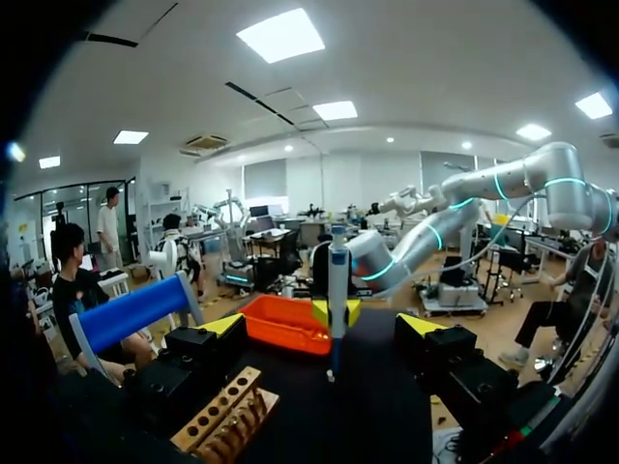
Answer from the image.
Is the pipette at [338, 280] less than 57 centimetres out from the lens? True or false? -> true
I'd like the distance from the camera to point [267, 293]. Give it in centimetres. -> ~262.6 centimetres
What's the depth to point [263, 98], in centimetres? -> ~215.0 centimetres
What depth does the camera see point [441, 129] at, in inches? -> ~111.8 inches
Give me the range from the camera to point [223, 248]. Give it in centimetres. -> ~432.9 centimetres
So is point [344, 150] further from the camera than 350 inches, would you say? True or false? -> false
